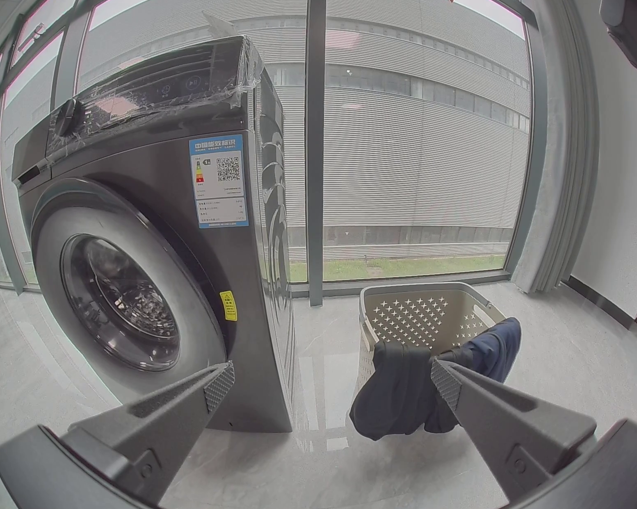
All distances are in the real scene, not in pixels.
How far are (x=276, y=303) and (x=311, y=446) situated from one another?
1.460 ft

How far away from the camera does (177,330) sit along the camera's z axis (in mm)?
299

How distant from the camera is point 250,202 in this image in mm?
248

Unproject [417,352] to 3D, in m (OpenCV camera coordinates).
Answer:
(0.186, 0.184, 0.354)

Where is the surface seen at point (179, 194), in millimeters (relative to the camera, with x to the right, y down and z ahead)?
(-172, -75, 233)

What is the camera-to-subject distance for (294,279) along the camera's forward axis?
1166 millimetres

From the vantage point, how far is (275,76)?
0.755m

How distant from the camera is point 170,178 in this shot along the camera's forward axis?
0.224 m

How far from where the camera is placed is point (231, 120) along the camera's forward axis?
20.7cm

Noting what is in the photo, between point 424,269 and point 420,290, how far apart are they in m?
0.739

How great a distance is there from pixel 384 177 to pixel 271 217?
83.5cm

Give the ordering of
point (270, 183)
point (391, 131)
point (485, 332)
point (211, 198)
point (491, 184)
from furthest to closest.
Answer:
point (491, 184) → point (391, 131) → point (485, 332) → point (270, 183) → point (211, 198)

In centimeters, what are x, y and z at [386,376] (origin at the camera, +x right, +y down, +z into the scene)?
(12.3, 22.6, 34.7)

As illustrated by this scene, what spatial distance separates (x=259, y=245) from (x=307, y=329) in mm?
728

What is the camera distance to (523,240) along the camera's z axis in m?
1.121

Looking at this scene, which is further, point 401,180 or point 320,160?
point 401,180

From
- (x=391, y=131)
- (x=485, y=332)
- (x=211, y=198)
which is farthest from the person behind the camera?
(x=391, y=131)

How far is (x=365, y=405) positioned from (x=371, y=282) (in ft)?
2.853

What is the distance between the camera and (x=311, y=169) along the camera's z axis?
82.3 cm

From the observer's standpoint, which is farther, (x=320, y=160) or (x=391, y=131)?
(x=391, y=131)

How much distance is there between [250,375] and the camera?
36.8 centimetres

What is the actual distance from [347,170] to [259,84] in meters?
0.813

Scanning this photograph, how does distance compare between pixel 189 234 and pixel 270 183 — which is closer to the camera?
pixel 189 234
